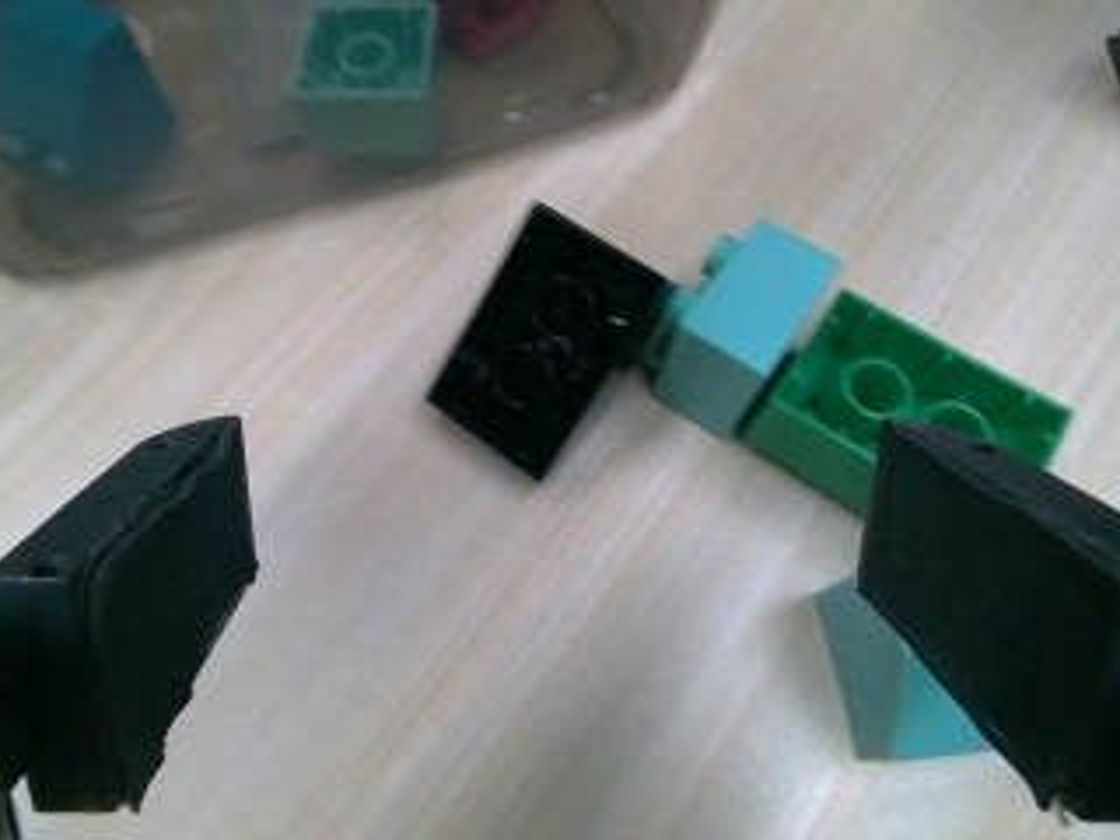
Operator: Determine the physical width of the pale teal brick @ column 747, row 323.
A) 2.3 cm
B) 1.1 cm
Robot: A
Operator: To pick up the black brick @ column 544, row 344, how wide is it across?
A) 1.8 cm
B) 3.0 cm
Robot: B
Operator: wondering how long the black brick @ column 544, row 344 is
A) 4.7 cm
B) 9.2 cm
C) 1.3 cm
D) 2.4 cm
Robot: A
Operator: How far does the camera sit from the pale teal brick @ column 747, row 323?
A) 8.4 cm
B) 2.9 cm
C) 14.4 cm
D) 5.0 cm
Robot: C
